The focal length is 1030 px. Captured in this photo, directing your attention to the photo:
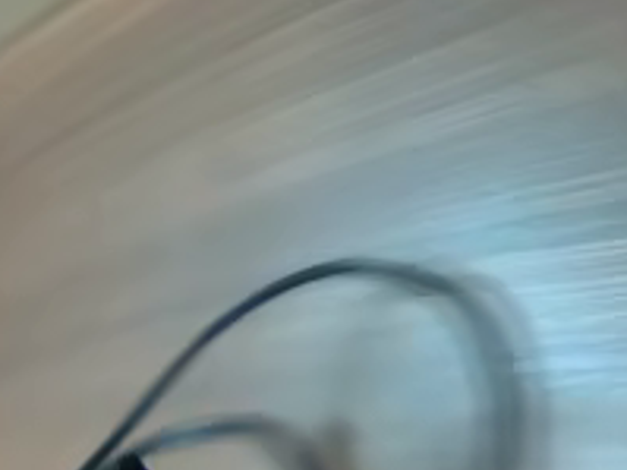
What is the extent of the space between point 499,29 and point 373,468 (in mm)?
184

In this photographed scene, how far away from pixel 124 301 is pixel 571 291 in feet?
1.039

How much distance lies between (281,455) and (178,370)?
0.100m

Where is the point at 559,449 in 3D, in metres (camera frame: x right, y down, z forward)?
(0.086, 0.074, 0.354)

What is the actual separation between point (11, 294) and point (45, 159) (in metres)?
0.097

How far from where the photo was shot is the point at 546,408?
1.179 feet

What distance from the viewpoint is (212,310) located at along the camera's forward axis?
1.734 ft

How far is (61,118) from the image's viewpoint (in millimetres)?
702

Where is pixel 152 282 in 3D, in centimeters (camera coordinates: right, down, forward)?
(-8.7, 2.5, 58.0)

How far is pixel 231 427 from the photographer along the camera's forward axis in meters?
0.503

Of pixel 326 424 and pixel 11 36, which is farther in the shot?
pixel 11 36

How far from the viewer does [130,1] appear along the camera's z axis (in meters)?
0.646

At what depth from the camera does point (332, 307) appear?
18.00 inches

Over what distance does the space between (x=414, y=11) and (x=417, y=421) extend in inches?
6.79

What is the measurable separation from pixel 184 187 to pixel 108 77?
13.0cm

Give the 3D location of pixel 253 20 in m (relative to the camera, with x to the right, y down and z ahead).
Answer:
(-0.030, -0.113, 0.533)

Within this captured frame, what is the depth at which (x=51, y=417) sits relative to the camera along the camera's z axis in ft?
2.144

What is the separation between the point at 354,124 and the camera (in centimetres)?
46.0

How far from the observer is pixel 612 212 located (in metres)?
0.346
